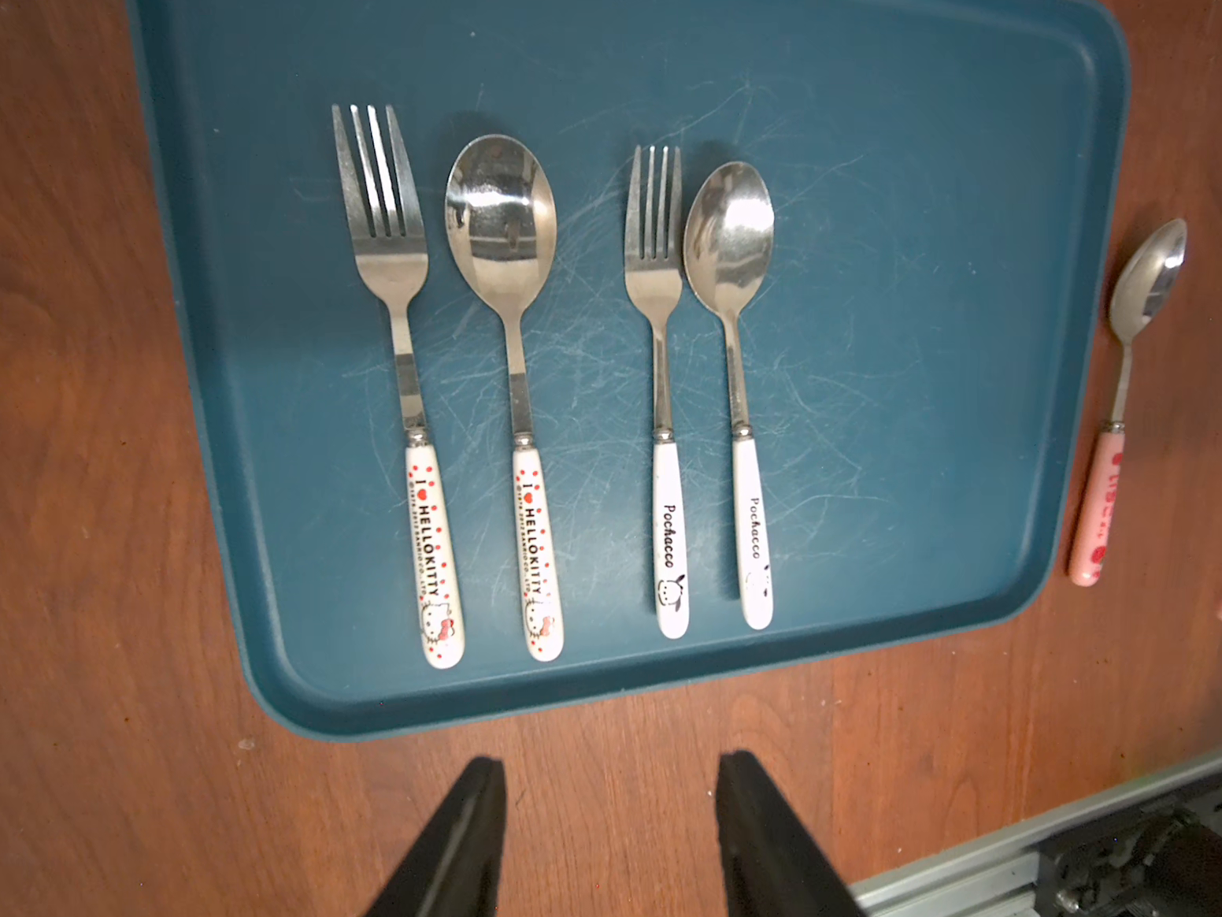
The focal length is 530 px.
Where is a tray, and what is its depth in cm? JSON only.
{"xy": [936, 312], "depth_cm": 24.3}
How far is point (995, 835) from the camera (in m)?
0.339
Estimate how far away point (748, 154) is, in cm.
20.6
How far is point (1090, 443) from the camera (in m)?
0.291
